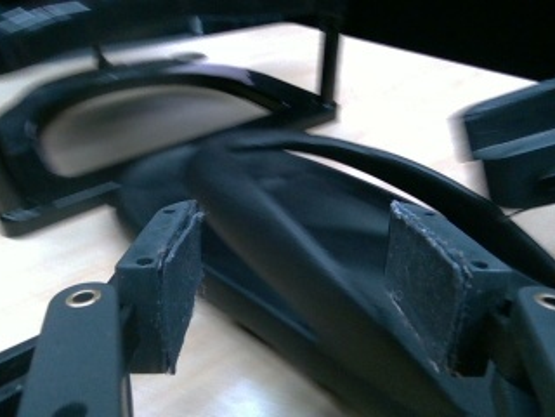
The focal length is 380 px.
**Question:** Which is the far one, pixel x=521, y=136 or pixel x=437, y=103?
**Answer:** pixel x=437, y=103

**Question:** Is pixel x=115, y=145 at less than 30 inches from the camera? True or false?
**Answer:** true

**Question:** From this vantage point, how far off is pixel x=401, y=150 in inches?
**Answer:** 11.5 inches

**Question:** What's the range from the camera to pixel x=502, y=103 in inches?
**Answer:** 6.2 inches

**Question:** I want to know how far pixel x=141, y=268 is from the camera. (in inches)
**Answer:** 2.7 inches

**Question:** Tell me how far into the scene pixel x=257, y=327 sits, measured from the camera. (in inches)
**Answer:** 6.0 inches

**Question:** How far is pixel x=437, y=103 to pixel x=115, y=145 in inches?
**Answer:** 11.7 inches

